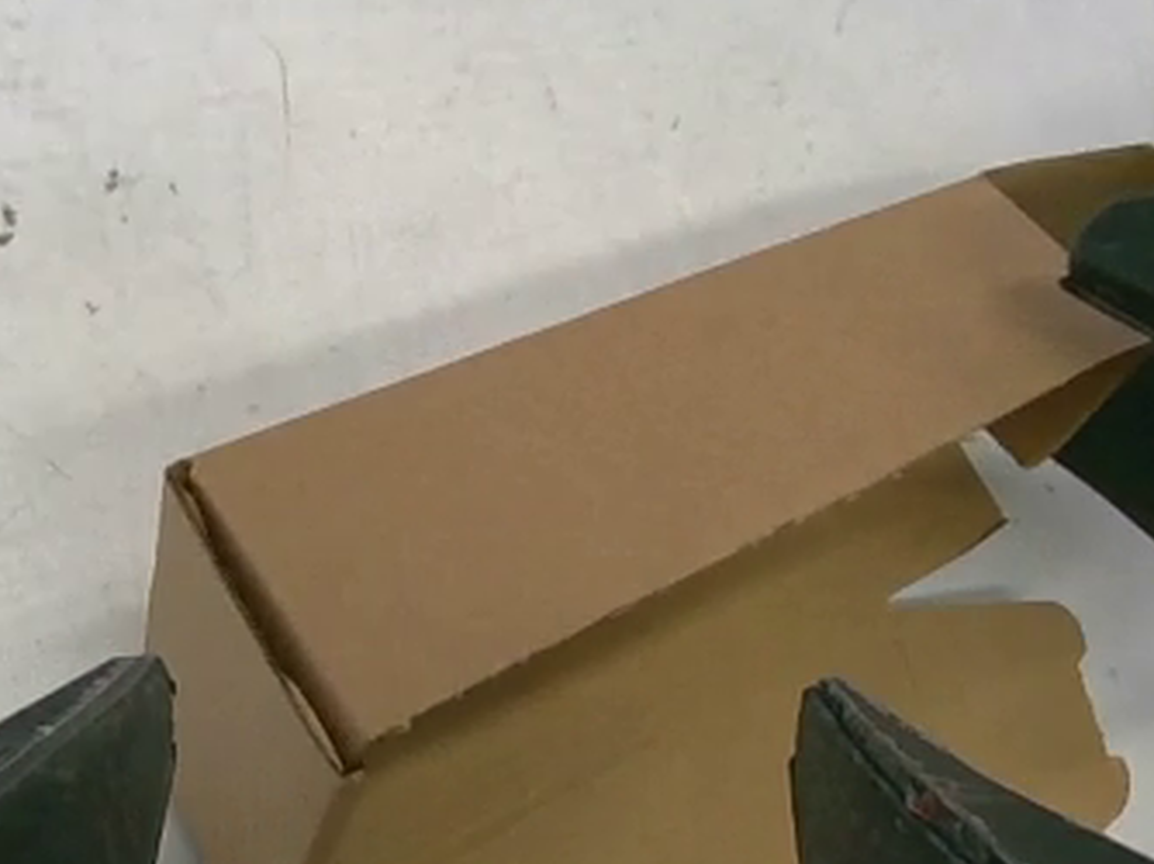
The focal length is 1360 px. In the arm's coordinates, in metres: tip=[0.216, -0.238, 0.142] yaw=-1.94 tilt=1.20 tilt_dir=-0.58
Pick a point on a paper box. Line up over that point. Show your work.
Paper box: at (495, 616)
Where the gripper would land: (385, 725)
Offset right in the picture ~ 0.015 m
Offset up in the picture ~ 0.016 m
Picture right, in the arm's axes = (cos(yaw), sin(yaw)) = (cos(-1.94), sin(-1.94)) = (-0.361, -0.933)
Picture up, in the arm's axes = (-sin(yaw), cos(yaw)) = (0.933, -0.361)
Move = offset right * picture right + offset up * picture up = 0.015 * (-0.361, -0.933) + 0.016 * (0.933, -0.361) = (0.010, -0.020) m
Goal = tip + move = (0.216, -0.238) + (0.010, -0.020) = (0.226, -0.258) m
Distance to move = sqrt(0.010**2 + (-0.020)**2) = 0.022 m
Lined up to begin with (within 0.02 m)? 0.022 >= 0.02, so no
